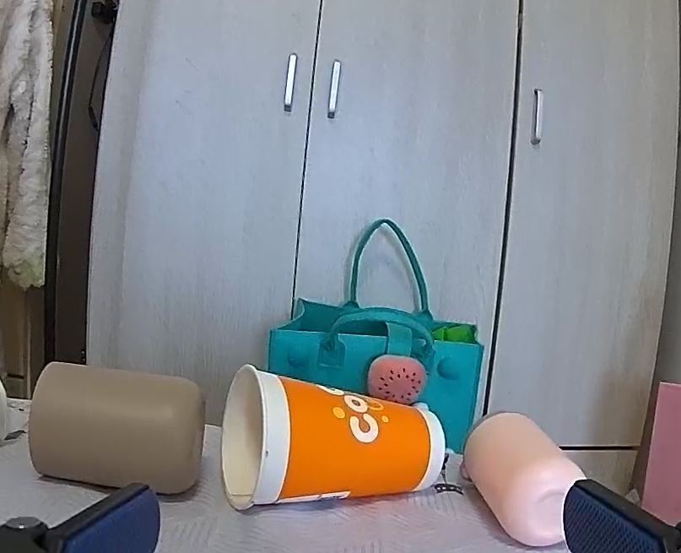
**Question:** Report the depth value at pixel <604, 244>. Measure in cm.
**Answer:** 106.6 centimeters

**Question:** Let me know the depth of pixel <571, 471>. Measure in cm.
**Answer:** 33.8 centimeters

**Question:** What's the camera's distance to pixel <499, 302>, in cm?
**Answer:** 105.4 centimeters

